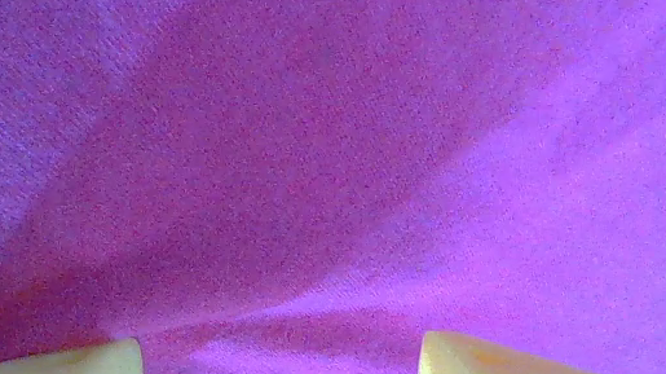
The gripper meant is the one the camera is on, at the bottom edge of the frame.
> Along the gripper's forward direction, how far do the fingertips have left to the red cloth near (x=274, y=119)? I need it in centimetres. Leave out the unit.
0.8
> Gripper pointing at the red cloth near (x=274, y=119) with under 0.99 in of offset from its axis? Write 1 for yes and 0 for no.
0
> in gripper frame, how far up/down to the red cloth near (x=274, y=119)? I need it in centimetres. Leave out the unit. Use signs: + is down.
-4.4
